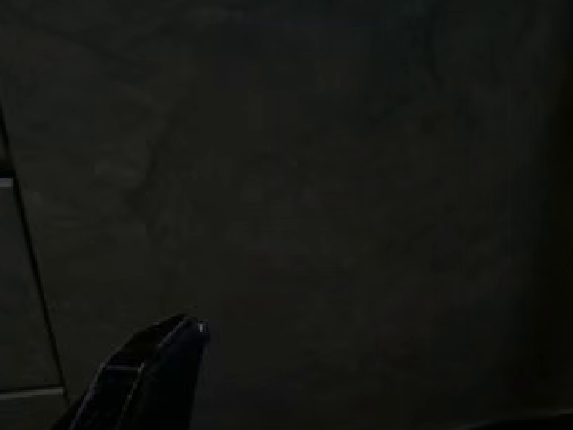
In terms of depth, which comes first from the camera: the spot at (262, 272) or the spot at (421, 129)? The spot at (421, 129).
Which sits closer to the camera, the spot at (126, 72) or the spot at (110, 414), in this frame? The spot at (110, 414).
how far past the spot at (329, 21) is the spot at (443, 313), depth-wise Roughly 247 mm.
Quick sanity check: the spot at (473, 202) more than 710 mm out from the camera? No.
How far apart are the spot at (126, 72) and the spot at (421, 129) in real space, point to point? Roughly 170 mm.
